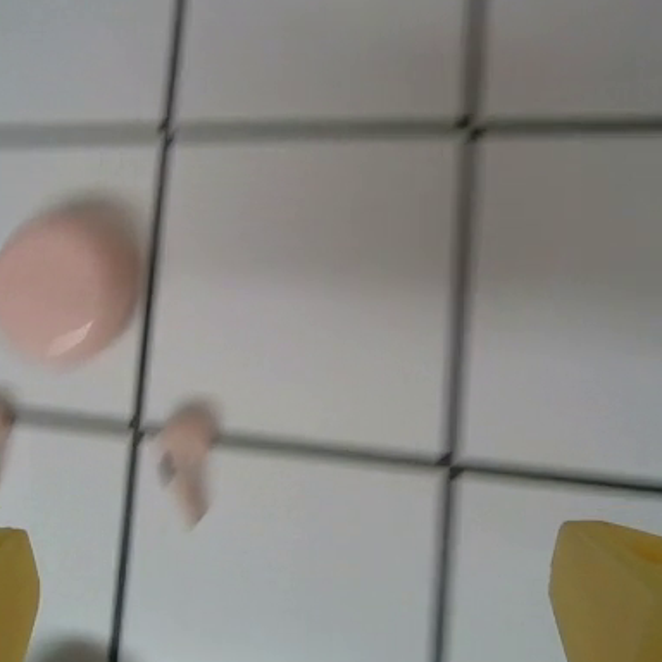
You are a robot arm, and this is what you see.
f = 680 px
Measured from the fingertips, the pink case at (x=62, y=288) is 6 in away.
